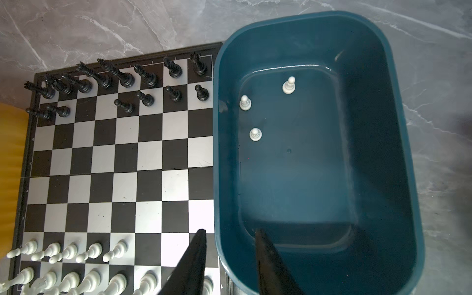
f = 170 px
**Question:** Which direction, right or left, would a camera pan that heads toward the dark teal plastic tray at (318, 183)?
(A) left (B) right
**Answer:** B

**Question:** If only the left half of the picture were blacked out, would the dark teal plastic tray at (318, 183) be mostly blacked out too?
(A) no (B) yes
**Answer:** A

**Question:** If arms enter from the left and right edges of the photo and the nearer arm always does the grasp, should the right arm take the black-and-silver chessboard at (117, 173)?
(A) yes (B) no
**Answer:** B

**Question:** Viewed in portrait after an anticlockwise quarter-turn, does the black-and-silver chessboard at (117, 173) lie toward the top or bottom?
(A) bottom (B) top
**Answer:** A

